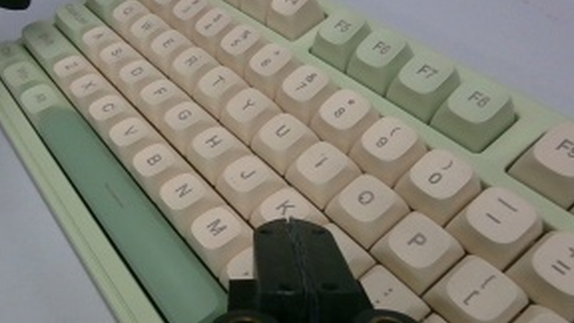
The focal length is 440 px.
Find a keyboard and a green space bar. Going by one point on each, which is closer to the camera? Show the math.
Keyboard: at (212, 112), depth ≈ 16.2 cm
Green space bar: at (182, 286), depth ≈ 12.3 cm
Compare the depths: 12.3 < 16.2
Answer: green space bar
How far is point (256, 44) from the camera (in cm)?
16.6
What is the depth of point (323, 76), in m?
0.149
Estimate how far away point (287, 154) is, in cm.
14.0
